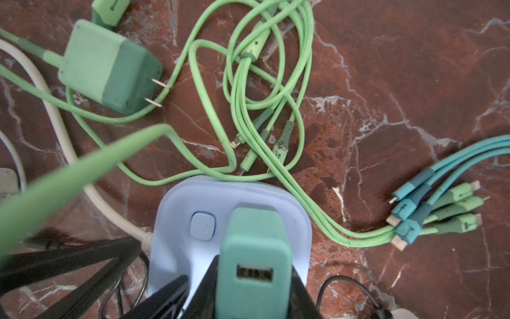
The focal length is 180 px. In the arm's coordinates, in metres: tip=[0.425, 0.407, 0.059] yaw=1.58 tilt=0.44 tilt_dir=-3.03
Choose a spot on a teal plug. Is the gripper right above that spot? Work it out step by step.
Teal plug: pixel (254, 249)
Where the gripper would land: (246, 263)
Error right in the image ≈ 0.004 m
Error up in the image ≈ 0.022 m
Image right, in the arm's axes = (cos(yaw), sin(yaw)) = (cos(1.58), sin(1.58)) = (-0.009, 1.000)
Image up, in the arm's axes = (-sin(yaw), cos(yaw)) = (-1.000, -0.009)
Move = error right × image right + error up × image up = 0.004 × (-0.009, 1.000) + 0.022 × (-1.000, -0.009) = (-0.022, 0.004) m
Goal = tip + move = (0.425, 0.407) + (-0.022, 0.004) = (0.403, 0.411) m
Length of the move = √((-0.022)² + 0.004²) = 0.022 m
Lined up (within 0.02 m)? 0.022 ≥ 0.02, so no
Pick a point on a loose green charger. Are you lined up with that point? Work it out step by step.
Loose green charger: pixel (110, 72)
Where the gripper would land: (246, 263)
Error right in the image ≈ -0.083 m
Error up in the image ≈ 0.101 m
Image right, in the arm's axes = (cos(yaw), sin(yaw)) = (cos(1.58), sin(1.58)) = (-0.009, 1.000)
Image up, in the arm's axes = (-sin(yaw), cos(yaw)) = (-1.000, -0.009)
Move = error right × image right + error up × image up = -0.083 × (-0.009, 1.000) + 0.101 × (-1.000, -0.009) = (-0.100, -0.084) m
Goal = tip + move = (0.425, 0.407) + (-0.100, -0.084) = (0.325, 0.323) m
Length of the move = √((-0.100)² + (-0.084)²) = 0.131 m
Lined up (within 0.02 m)? 0.131 ≥ 0.02, so no
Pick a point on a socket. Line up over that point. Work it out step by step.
Socket: pixel (177, 249)
Where the gripper would land: (246, 263)
Error right in the image ≈ -0.043 m
Error up in the image ≈ -0.001 m
Image right, in the arm's axes = (cos(yaw), sin(yaw)) = (cos(1.58), sin(1.58)) = (-0.009, 1.000)
Image up, in the arm's axes = (-sin(yaw), cos(yaw)) = (-1.000, -0.009)
Move = error right × image right + error up × image up = -0.043 × (-0.009, 1.000) + (-0.001) × (-1.000, -0.009) = (0.001, -0.043) m
Goal = tip + move = (0.425, 0.407) + (0.001, -0.043) = (0.426, 0.364) m
Length of the move = √(0.001² + (-0.043)²) = 0.043 m
Already lined up (within 0.02 m)? 0.043 ≥ 0.02, so no
